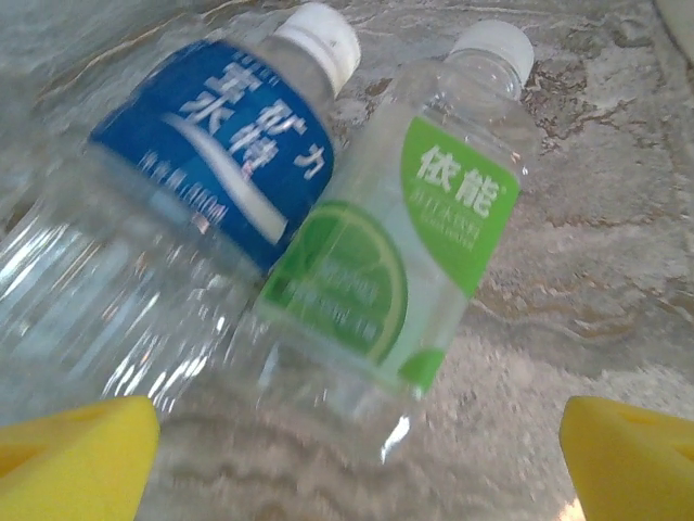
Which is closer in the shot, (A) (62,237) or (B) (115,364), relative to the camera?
(A) (62,237)

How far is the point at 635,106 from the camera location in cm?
21.9

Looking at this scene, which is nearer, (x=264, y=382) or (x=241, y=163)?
(x=241, y=163)

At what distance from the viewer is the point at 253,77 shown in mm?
119

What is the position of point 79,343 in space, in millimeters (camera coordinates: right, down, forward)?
(-98, 29, 151)

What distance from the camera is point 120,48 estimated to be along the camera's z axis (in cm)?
17.8

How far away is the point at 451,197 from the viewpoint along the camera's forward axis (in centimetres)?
12.6

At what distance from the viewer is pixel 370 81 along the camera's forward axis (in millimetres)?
195

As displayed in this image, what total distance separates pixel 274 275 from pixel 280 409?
6.5cm

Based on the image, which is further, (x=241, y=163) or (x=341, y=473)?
(x=341, y=473)

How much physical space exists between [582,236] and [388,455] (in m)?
0.13

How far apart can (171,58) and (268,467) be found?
0.14 meters

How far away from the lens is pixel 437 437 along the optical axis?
167 mm

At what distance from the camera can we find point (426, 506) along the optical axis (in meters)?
0.16

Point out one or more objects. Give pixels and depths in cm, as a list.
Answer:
- green label (412, 250): 12.1 cm
- blue label (206, 185): 11.2 cm

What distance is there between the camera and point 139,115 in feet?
0.38

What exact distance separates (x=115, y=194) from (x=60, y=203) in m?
0.01

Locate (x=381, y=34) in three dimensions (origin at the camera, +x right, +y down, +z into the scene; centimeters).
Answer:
(1.4, -10.8, 20.2)
